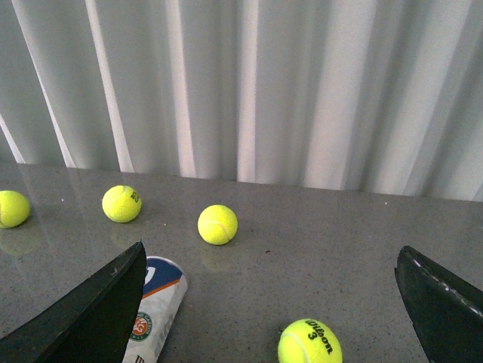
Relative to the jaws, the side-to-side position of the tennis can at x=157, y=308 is 10 centimeters to the left.
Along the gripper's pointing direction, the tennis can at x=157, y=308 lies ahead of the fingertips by 14 centimeters.
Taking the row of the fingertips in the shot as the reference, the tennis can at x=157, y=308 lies below it.
